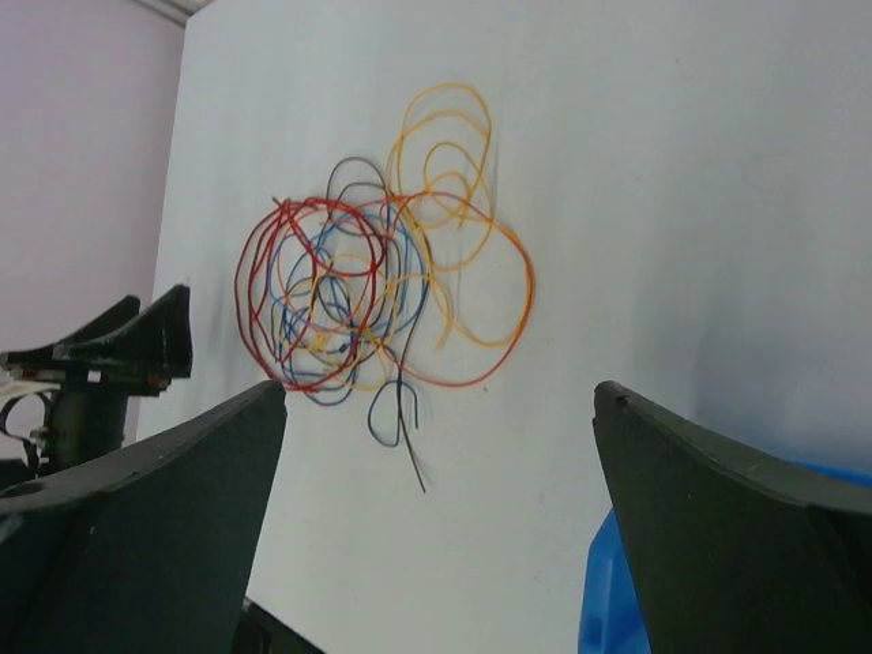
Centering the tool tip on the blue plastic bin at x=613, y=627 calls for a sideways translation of 65 millimeters to the right.
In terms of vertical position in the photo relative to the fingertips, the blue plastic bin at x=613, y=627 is further down.
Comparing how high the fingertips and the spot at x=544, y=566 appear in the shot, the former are higher.
